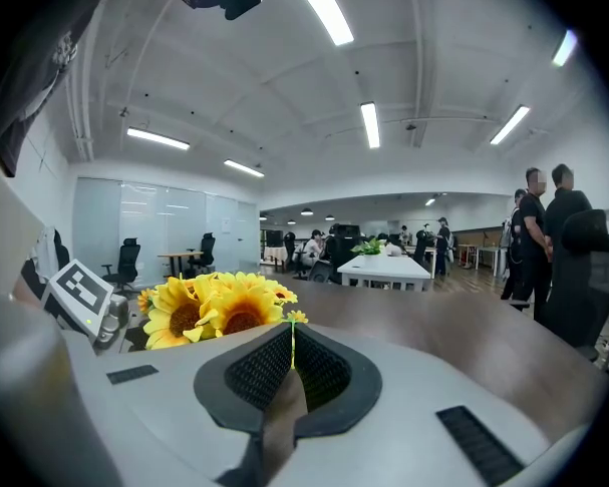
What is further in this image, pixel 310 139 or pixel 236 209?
pixel 236 209

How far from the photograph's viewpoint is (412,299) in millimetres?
515

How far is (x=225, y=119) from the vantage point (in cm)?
264.4

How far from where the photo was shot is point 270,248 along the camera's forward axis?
13.628 ft

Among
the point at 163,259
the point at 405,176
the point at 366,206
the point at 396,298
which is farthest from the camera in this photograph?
the point at 366,206

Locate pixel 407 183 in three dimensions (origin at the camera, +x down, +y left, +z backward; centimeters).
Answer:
(-158.8, -273.8, -348.1)

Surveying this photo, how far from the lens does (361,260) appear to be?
4.796 feet

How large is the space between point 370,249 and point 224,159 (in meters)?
5.132

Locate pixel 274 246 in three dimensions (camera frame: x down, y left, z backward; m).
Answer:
(0.071, 0.855, -4.249)

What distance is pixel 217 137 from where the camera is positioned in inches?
115.70

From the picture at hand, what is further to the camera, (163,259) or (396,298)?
(163,259)

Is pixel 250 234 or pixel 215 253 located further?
pixel 250 234

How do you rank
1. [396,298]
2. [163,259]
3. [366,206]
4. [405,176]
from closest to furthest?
[396,298], [163,259], [405,176], [366,206]

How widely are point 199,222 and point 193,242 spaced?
0.586 m

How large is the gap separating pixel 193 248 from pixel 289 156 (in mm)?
4055

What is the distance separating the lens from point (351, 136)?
351.9 cm

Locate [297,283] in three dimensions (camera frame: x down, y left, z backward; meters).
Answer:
(0.219, 0.038, -0.817)

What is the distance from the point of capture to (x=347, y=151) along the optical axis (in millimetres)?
4049

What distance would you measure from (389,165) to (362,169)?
0.755 metres

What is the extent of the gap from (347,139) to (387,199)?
9.164 feet

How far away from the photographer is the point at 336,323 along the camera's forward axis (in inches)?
15.88

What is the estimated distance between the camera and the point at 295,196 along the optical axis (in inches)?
197.17

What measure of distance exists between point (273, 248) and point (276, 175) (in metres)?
2.810
